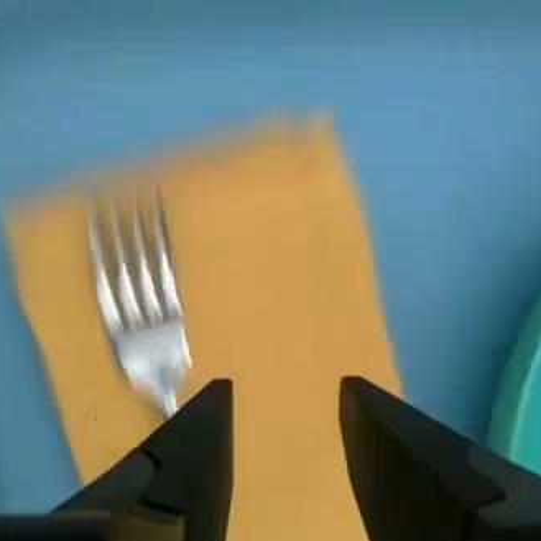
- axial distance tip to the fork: 67 millimetres.
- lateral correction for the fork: Left.
